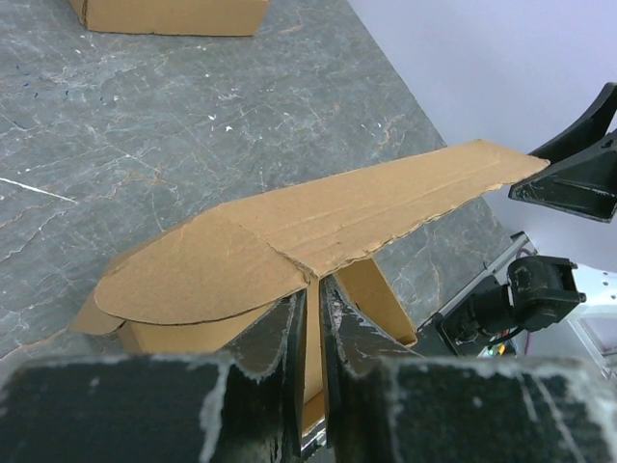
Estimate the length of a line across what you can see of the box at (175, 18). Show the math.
Real size ≈ 25.7 cm
Edges: (79, 18), (262, 18)
Size in pixels = 262 − 79 = 183 px
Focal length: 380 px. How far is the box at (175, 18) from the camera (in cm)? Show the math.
Depth = focal length × real size / size in pixels = 380 × 25.7 / 183 = 53.4 cm
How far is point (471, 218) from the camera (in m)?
0.723
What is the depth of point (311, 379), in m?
0.388
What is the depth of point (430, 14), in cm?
79.2
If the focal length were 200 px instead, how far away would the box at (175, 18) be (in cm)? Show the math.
Depth = focal length × real size / size in pixels = 200 × 25.7 / 183 = 28.1 cm
